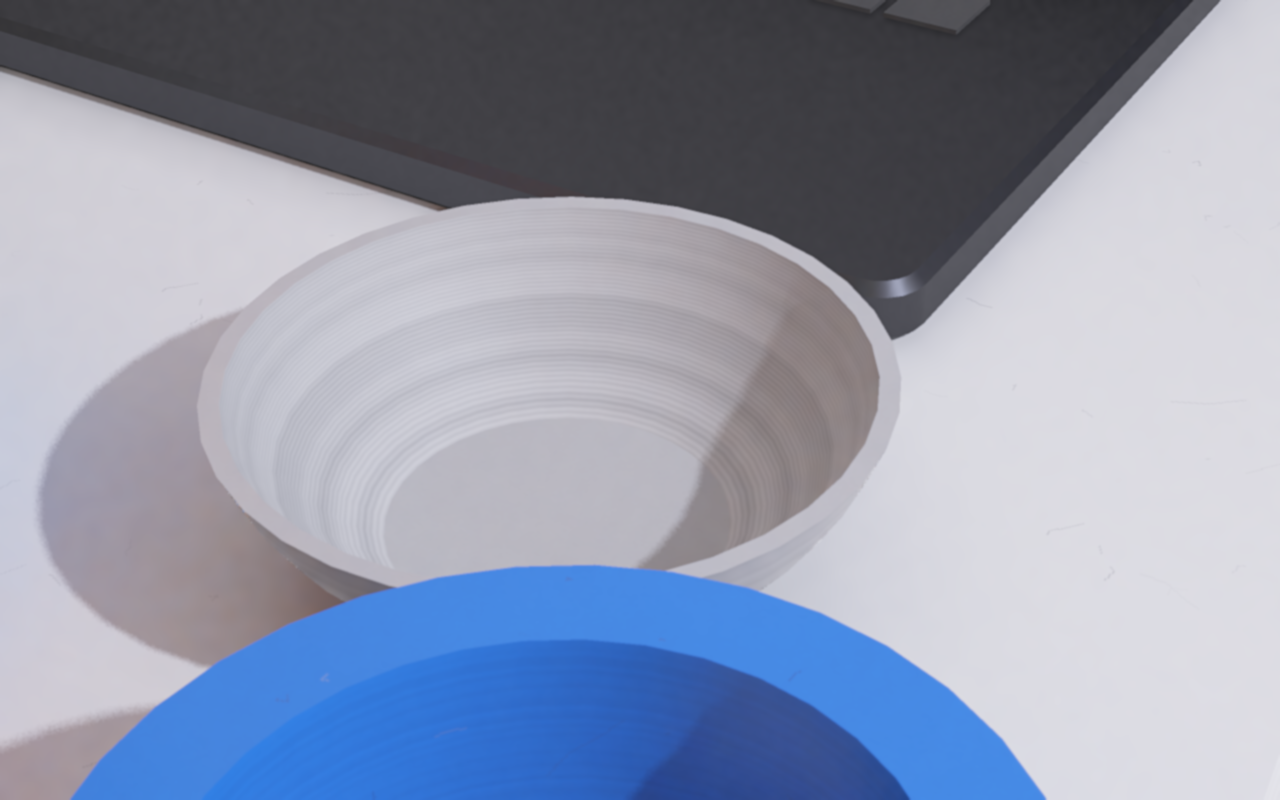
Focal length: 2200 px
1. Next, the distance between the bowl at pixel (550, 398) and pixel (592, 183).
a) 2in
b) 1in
a)
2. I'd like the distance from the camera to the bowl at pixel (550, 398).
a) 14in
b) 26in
a)
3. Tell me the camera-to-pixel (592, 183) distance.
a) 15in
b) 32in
a)
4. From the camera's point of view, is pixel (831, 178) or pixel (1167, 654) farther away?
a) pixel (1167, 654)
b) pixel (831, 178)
b)
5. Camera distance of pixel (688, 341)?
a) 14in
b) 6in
a)
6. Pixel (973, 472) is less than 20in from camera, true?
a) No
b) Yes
b)
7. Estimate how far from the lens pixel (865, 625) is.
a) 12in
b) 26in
a)
